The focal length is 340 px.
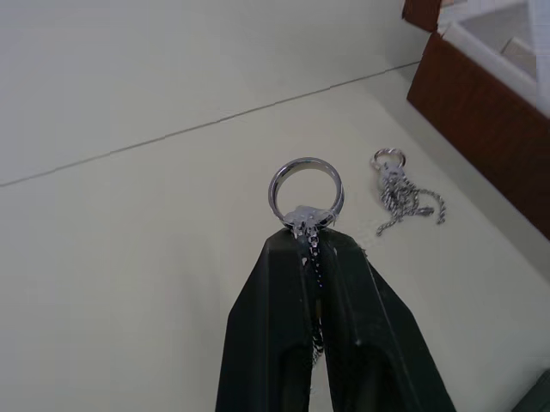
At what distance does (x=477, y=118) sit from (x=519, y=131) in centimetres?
2.6

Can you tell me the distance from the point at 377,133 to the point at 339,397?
0.202 meters

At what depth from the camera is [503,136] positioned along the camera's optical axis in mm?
184

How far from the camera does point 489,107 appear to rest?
0.612 ft

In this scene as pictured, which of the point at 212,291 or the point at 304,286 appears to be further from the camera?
the point at 212,291

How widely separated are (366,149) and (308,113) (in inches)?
2.10

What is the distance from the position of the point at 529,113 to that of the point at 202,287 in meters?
0.190

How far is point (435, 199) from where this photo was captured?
20.6cm

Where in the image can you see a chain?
(306, 186)

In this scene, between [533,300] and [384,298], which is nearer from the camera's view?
[384,298]

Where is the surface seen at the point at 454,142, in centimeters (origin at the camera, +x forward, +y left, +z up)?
(21.7, -11.6, 3.9)

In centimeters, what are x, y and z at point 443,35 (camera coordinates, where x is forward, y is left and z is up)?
(20.2, -10.2, 10.1)

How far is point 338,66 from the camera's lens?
0.283 m

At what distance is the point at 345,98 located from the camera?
10.33 inches

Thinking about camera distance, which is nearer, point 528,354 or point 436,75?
point 528,354

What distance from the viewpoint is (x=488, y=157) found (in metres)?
0.197

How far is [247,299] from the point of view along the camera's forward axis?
6.8cm

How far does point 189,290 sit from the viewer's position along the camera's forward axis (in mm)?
183
